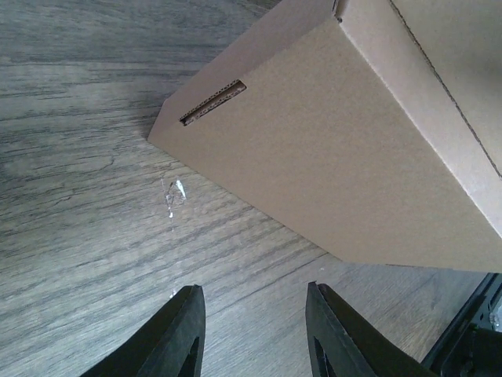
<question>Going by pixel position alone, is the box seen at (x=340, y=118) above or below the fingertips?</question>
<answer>above</answer>
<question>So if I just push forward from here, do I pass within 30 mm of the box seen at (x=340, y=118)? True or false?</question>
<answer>false</answer>
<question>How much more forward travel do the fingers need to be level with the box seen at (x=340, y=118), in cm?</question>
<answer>3.9 cm</answer>
